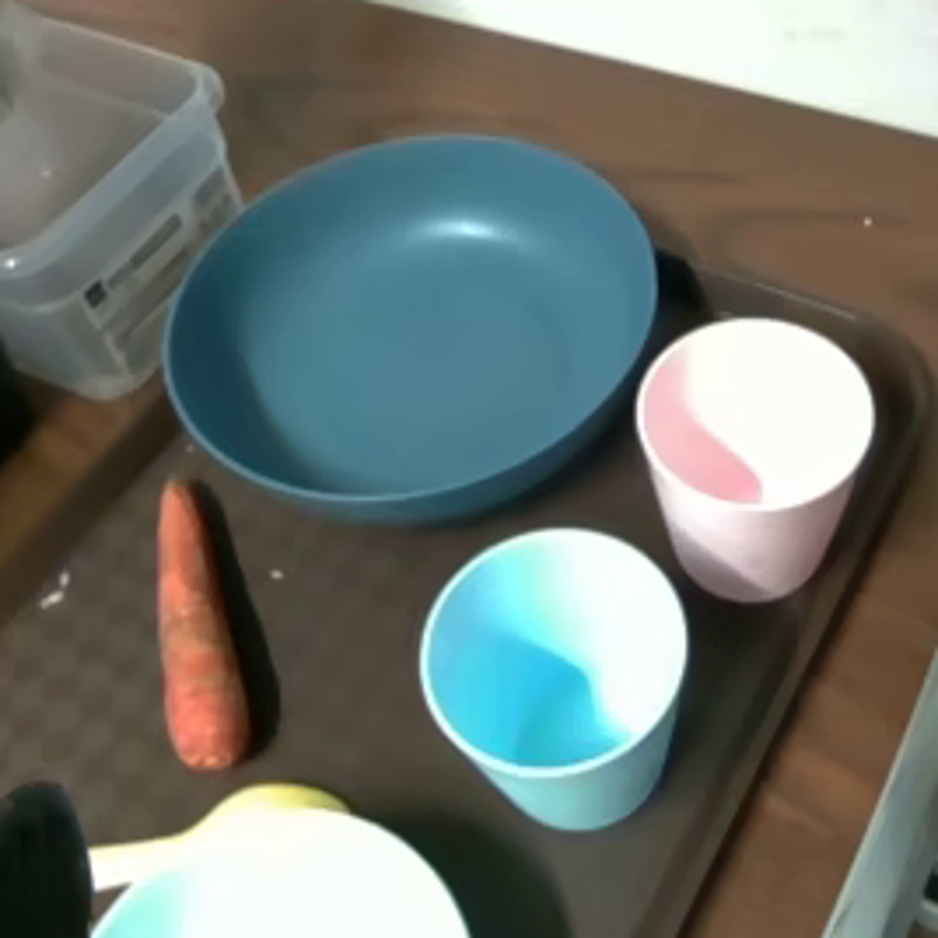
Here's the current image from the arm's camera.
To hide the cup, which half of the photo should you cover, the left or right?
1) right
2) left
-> 1
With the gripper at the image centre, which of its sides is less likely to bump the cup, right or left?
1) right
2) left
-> 2
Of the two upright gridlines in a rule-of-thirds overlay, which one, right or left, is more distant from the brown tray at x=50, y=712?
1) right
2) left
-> 1
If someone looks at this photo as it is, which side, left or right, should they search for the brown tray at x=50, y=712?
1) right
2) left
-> 2
